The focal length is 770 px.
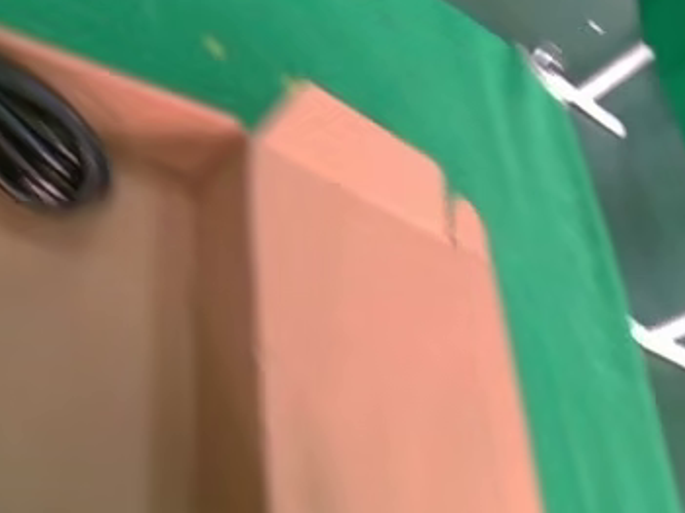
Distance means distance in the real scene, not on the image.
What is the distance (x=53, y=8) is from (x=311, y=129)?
6.19 inches

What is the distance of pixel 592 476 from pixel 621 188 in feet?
7.00

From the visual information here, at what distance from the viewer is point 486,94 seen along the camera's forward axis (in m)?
0.71

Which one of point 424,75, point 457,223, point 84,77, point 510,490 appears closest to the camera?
point 84,77

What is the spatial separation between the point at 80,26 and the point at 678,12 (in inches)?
81.46

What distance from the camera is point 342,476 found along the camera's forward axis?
34.4 cm

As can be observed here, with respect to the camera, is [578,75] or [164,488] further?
[578,75]

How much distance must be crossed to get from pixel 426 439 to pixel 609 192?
2.20m

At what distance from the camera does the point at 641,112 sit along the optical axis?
9.483 ft

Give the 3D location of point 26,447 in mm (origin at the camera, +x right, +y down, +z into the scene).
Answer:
(-128, 78, 309)

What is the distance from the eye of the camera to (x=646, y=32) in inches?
86.54

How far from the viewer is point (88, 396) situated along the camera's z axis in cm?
33.5

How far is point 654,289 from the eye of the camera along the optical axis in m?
2.27

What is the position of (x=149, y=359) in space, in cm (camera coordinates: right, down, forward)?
(-9.1, 4.9, 36.2)

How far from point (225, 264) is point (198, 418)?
0.253 feet

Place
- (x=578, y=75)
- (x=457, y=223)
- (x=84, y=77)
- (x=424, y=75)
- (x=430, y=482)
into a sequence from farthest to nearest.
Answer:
(x=578, y=75) > (x=424, y=75) > (x=457, y=223) > (x=430, y=482) > (x=84, y=77)

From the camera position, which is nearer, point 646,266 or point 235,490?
point 235,490

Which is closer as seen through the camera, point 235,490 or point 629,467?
point 235,490

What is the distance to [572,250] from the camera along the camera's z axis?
669 millimetres

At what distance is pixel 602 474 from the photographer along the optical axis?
21.31 inches

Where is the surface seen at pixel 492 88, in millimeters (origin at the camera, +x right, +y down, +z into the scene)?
(140, -156, 720)

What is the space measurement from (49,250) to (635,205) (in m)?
2.41

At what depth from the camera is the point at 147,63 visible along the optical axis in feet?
1.51
